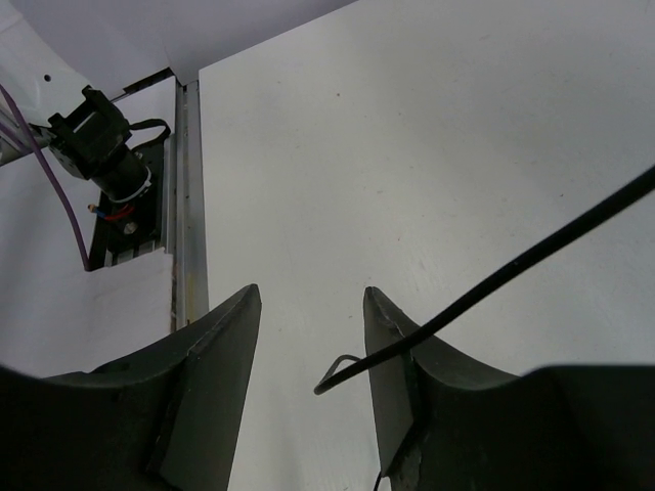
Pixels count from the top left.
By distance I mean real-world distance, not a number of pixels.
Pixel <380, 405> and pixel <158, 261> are 411 millimeters apart.
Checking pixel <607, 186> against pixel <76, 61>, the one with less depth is pixel <607, 186>.
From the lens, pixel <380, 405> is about 114 millimeters away.
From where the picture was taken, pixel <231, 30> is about 720 millimeters away.
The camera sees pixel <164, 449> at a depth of 65 millimeters.
